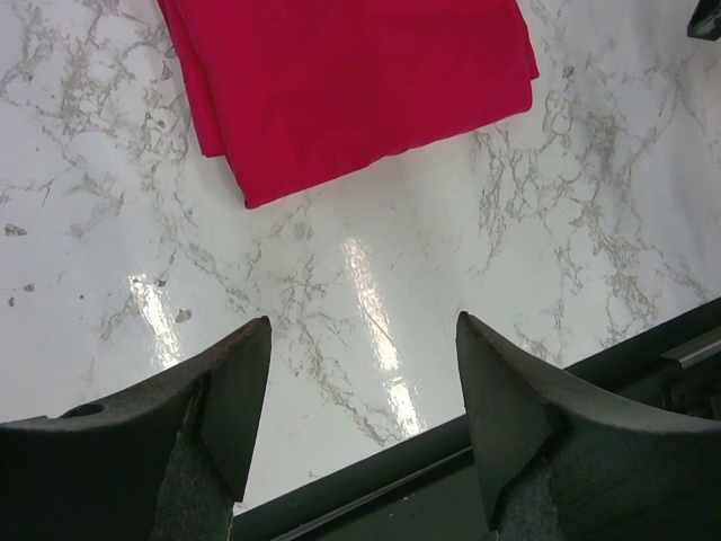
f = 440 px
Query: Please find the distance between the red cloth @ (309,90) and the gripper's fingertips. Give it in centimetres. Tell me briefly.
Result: Around 17.8 cm to the red cloth.
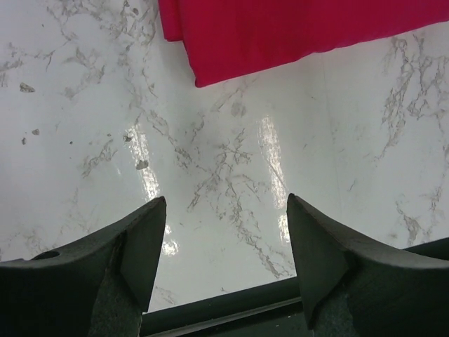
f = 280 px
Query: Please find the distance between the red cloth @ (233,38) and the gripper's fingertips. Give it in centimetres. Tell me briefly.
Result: Around 12.5 cm to the red cloth @ (233,38).
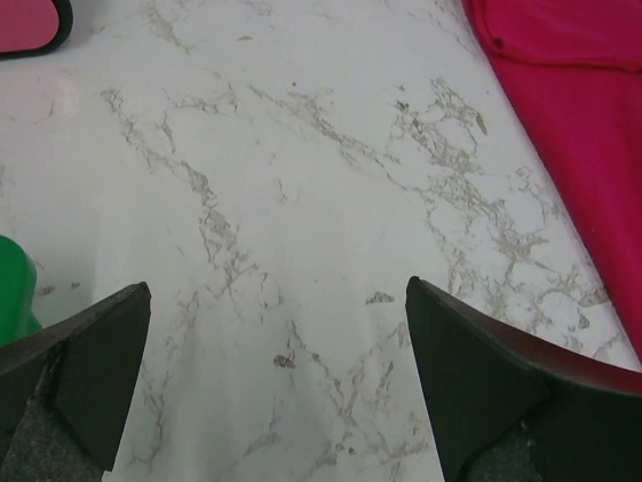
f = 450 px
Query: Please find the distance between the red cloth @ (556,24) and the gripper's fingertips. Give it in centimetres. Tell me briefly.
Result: Around 36.2 cm to the red cloth.
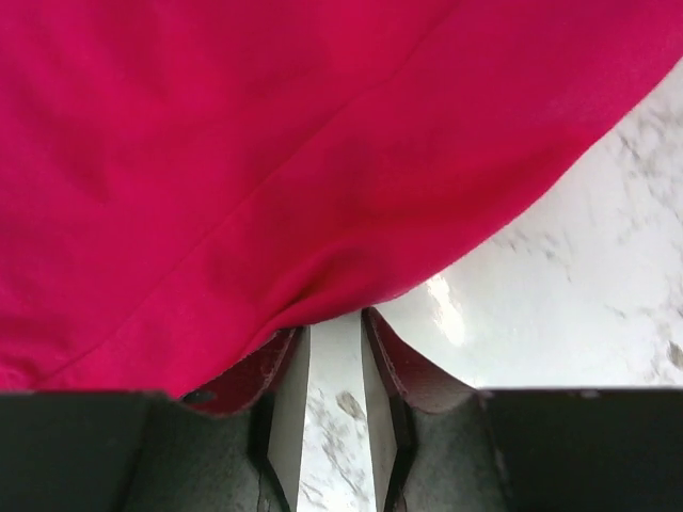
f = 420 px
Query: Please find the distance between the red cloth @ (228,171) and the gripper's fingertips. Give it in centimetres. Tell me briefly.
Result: Around 6.1 cm to the red cloth.
